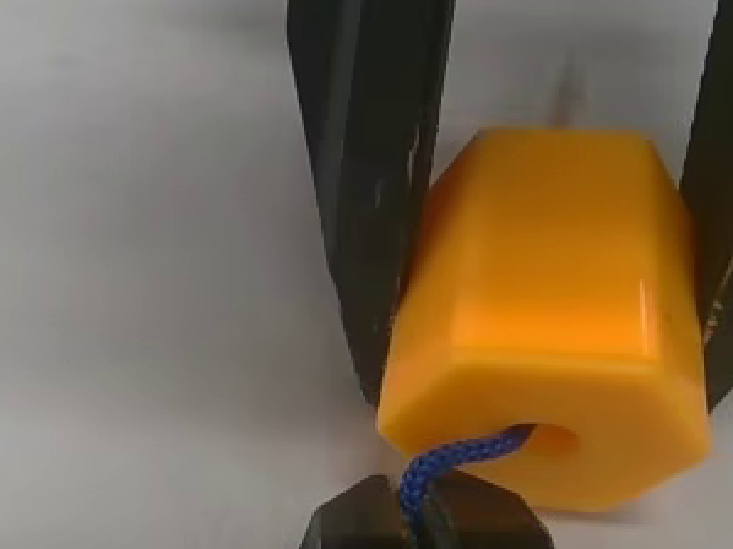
the small yellow plastic cube real width: 3 cm.
the small yellow plastic cube camera range: 9 cm.
